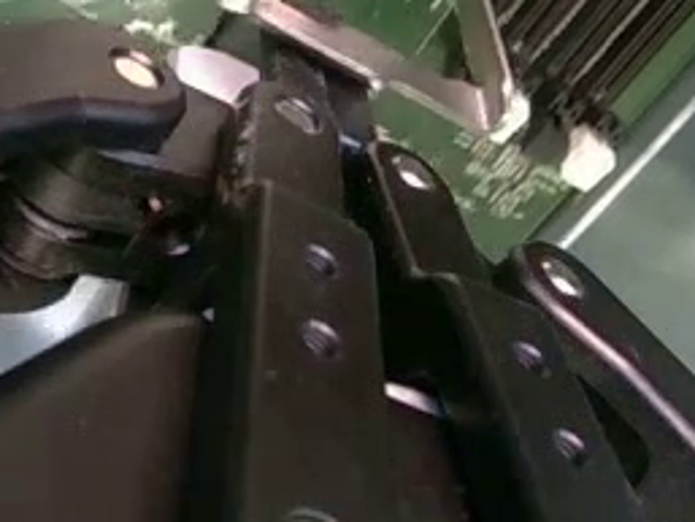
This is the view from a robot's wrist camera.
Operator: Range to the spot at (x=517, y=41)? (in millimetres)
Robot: ~204mm.
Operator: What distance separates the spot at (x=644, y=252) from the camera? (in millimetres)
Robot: ~211mm.
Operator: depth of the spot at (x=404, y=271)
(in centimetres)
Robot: ~11.2cm.
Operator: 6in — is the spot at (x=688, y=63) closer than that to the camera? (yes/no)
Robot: No.
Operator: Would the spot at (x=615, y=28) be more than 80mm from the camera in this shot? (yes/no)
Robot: Yes.
